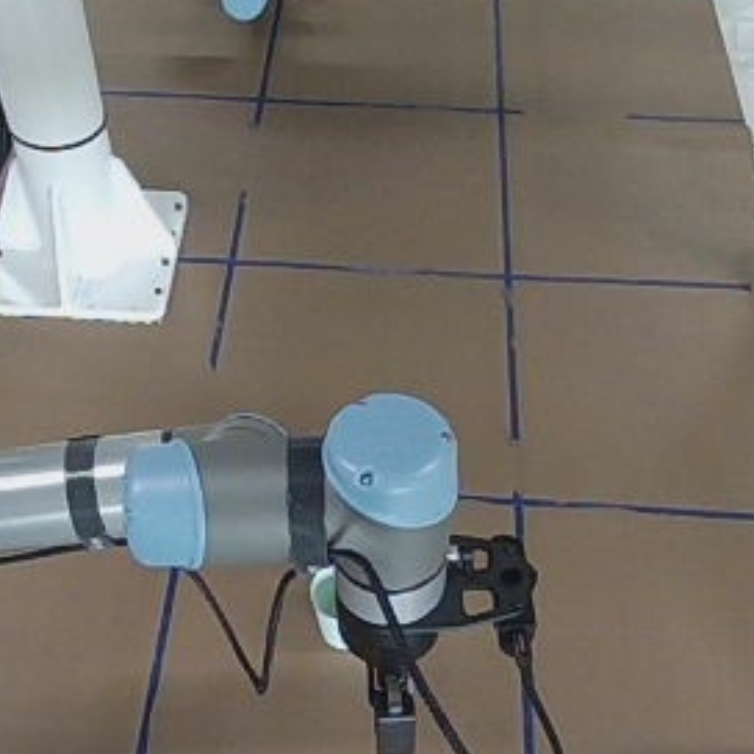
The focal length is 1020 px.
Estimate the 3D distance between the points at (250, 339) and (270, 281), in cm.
11.3
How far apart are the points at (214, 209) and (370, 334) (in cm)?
35.3
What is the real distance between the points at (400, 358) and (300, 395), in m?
0.149
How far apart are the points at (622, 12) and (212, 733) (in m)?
1.551
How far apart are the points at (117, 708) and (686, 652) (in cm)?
61.8
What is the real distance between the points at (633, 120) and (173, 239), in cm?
79.7
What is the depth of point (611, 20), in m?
1.862
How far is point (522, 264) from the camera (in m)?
1.473
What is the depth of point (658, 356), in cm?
137.8
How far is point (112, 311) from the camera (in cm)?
140.9
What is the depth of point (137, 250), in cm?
145.8
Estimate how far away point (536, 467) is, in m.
1.266
